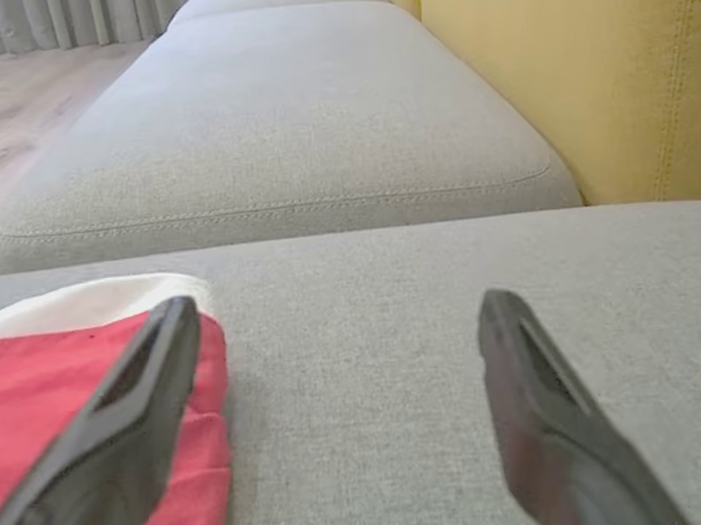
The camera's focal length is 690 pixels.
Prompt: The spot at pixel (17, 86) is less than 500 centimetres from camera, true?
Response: yep

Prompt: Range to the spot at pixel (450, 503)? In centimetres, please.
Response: 23.3 centimetres

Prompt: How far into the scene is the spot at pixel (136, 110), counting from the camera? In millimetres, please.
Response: 798 millimetres

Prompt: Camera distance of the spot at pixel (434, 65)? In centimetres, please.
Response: 90.8 centimetres

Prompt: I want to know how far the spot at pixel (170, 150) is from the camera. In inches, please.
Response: 26.1 inches

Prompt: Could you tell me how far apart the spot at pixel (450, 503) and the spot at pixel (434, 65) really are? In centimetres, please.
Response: 75.9 centimetres

